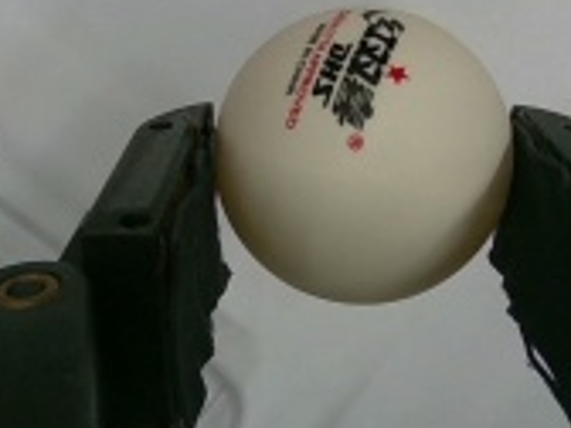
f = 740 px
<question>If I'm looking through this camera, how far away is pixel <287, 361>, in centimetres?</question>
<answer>25.9 centimeters</answer>
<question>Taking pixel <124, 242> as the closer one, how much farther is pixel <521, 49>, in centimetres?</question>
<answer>18.6 centimeters</answer>
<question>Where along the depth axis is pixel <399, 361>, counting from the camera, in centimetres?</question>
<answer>25.9 centimeters</answer>
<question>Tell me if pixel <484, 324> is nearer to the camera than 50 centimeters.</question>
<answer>yes</answer>
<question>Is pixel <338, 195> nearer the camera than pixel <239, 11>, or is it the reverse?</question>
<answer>pixel <338, 195></answer>
